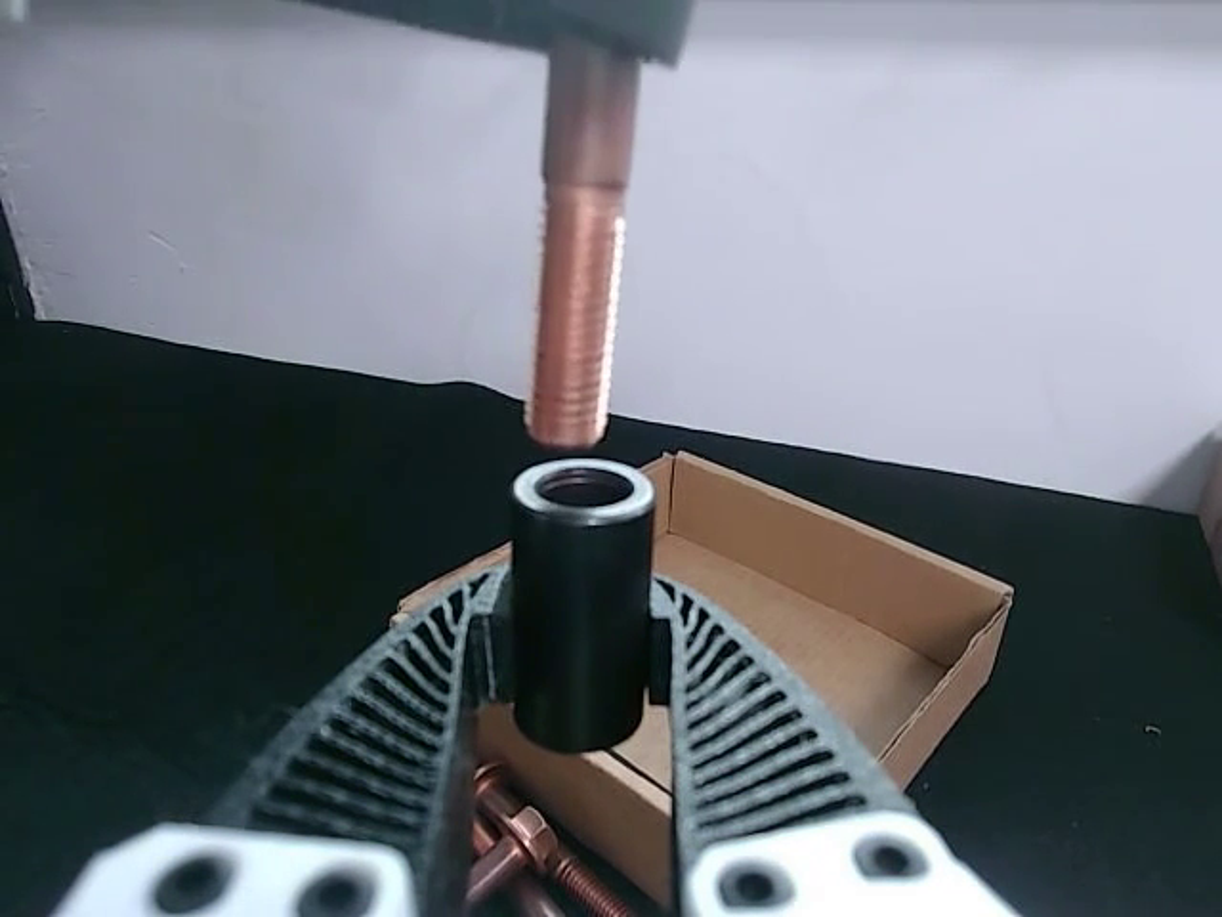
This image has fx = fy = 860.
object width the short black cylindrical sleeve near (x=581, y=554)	1.9 centimeters
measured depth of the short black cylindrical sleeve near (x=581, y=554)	11.3 centimeters
